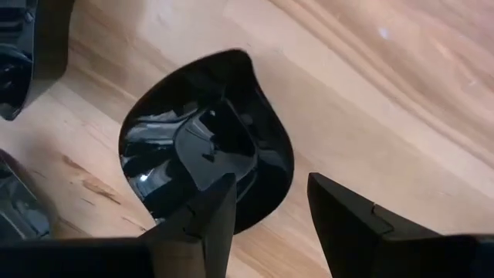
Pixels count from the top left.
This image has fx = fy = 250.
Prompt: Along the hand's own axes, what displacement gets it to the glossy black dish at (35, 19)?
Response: Left 10.7 centimetres, up 6.6 centimetres, forward 2.6 centimetres.

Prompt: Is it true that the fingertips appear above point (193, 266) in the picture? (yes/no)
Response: Yes.

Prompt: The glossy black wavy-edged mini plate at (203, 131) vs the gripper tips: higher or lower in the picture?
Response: Higher.

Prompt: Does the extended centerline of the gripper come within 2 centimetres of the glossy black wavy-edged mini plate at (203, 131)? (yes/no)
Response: No.

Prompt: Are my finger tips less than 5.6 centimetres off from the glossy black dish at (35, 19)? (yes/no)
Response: No.

